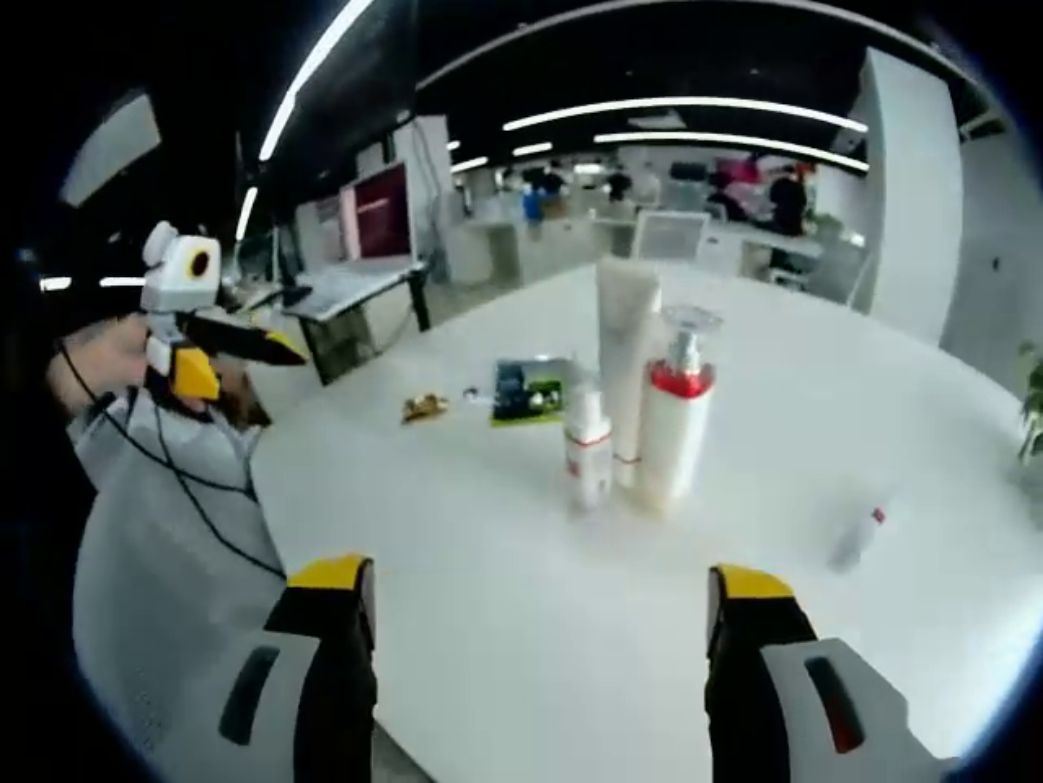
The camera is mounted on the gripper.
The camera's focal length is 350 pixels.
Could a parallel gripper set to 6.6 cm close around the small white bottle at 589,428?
yes

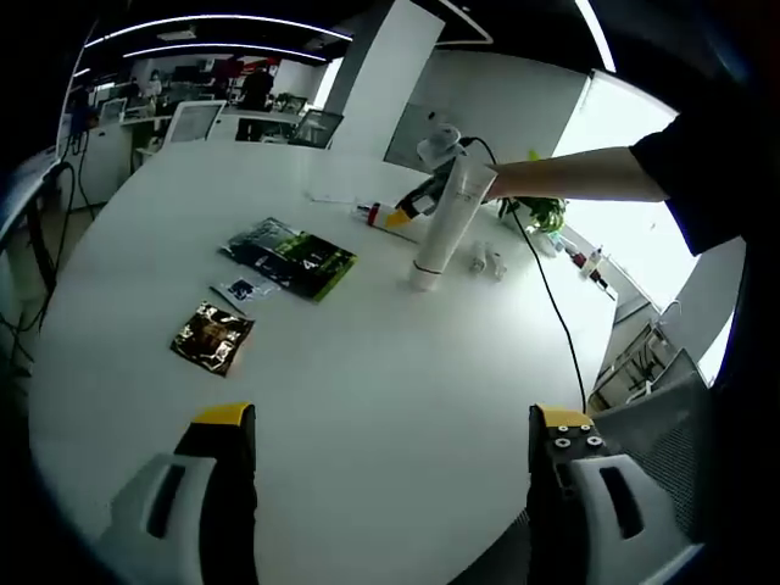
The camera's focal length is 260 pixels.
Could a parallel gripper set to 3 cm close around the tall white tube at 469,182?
no

